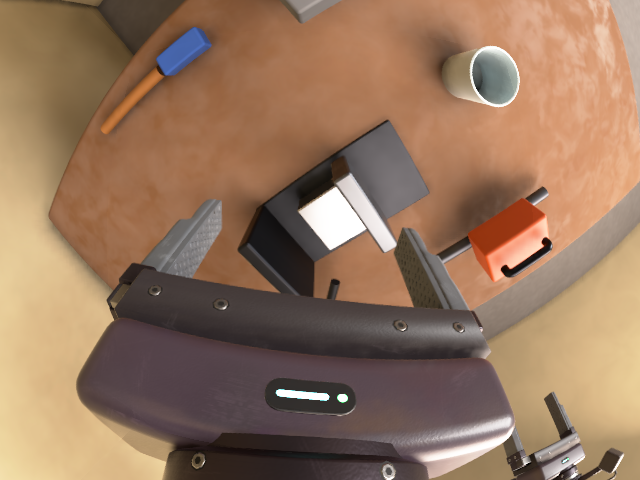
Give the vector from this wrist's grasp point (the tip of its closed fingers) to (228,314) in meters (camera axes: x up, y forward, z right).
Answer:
(-0.027, -0.097, -0.018)

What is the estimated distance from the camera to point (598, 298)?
47.11 inches

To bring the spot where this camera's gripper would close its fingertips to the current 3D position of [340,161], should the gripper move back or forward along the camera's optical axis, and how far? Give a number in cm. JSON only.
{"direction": "forward", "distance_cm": 9.4}

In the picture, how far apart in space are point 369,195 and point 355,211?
32 mm

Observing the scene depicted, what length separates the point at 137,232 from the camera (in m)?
0.33

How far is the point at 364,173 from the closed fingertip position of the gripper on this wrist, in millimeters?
147

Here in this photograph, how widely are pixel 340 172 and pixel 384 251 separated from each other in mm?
87

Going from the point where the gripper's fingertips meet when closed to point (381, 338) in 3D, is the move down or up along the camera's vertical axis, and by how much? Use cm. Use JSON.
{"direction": "down", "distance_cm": 3.4}

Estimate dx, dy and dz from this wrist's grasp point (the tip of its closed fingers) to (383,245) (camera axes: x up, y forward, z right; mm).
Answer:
(-13, 91, 66)

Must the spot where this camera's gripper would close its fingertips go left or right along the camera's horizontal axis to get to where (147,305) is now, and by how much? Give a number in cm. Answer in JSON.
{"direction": "left", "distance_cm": 4.1}

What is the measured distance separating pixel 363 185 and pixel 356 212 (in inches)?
1.56

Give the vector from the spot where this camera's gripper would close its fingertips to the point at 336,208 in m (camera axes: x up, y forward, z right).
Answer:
(0.024, 0.110, 0.022)

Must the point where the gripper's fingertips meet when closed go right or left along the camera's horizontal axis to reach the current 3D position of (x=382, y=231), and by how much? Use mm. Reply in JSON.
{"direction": "right", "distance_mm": 63}

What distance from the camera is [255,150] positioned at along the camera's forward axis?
0.28m

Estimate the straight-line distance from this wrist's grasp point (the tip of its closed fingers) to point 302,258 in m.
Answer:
0.15

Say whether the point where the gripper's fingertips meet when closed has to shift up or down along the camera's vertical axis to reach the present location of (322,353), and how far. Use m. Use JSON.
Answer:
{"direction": "down", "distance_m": 0.036}

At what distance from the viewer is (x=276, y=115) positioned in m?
0.26

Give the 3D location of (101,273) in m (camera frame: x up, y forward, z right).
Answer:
(-0.059, 0.370, -0.388)

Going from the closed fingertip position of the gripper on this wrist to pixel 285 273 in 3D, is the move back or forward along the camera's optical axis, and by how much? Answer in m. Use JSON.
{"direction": "forward", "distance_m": 0.097}

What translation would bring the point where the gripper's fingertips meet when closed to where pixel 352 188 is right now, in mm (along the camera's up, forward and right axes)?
(36, 62, 33)
